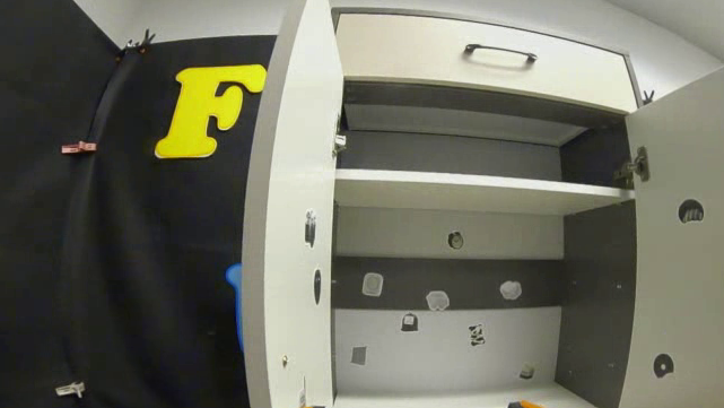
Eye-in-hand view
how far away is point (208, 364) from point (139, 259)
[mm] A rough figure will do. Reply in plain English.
The real-world distance between point (139, 259) and point (208, 364) is approximately 339 mm.
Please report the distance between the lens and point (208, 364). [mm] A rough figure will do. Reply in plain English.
The image puts point (208, 364) at a depth of 720 mm.
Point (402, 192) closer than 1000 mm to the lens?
Yes
